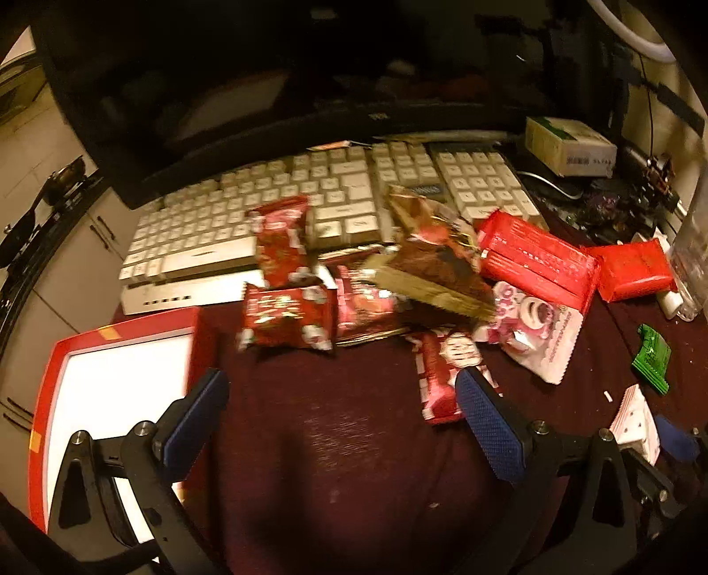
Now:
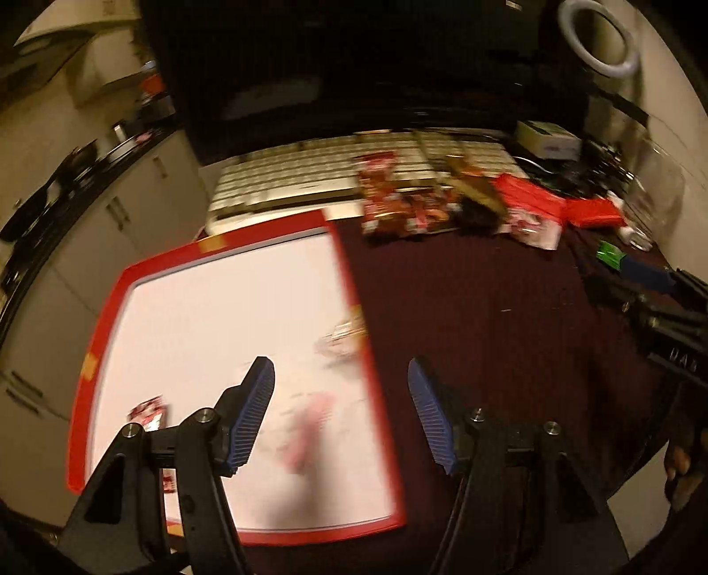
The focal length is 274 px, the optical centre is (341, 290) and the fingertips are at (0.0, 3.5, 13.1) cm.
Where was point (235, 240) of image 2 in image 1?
[122, 332]
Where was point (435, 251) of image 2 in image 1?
[353, 380]
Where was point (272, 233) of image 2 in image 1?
[147, 330]
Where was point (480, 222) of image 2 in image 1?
[443, 322]
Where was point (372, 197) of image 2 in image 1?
[270, 274]
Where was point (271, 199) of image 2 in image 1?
[166, 270]
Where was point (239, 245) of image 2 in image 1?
[125, 338]
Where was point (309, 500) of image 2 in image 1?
out of view
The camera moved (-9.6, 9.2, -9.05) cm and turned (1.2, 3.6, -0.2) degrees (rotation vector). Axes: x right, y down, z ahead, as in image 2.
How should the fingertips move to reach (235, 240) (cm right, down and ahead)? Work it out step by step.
Same point in image 1: (122, 332)
Lens distortion: too large to triangulate
Depth by eye ≈ 26.3 cm
Right of the camera ≈ -10.8 cm
Down from the camera ≈ -5.2 cm
Offset = (right, down, depth) - fingertips = (-10.8, -5.2, 26.3) - (0.0, 3.5, 13.1) = (-10.8, -8.7, 13.2) cm
Between the fingers? no
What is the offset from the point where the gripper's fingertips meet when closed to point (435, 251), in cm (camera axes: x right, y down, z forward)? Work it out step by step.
Same point in image 1: (353, 380)
Lens distortion: small
Without the rotation = (353, 380) rotated by (-1.2, -3.6, 0.2) degrees = (335, 386)
Shift in y = 386 - 251 = 135 px
Pixels from centre = 386 - 290 = 96 px
Depth = (focal length × move down - pixels from centre × move ahead) / shift = (274 × 9.2 - 96 × (-9.05)) / 135 = (2520.8 - (-868.8)) / 135 = 3389.6 / 135 = 25.1 cm
Right of the camera ≈ 9.1 cm
Down from the camera ≈ -3.7 cm
Offset = (right, down, depth) - fingertips = (9.1, -3.7, 25.1) - (0.0, 3.5, 13.1) = (9.1, -7.2, 12.0) cm
Between the fingers? no
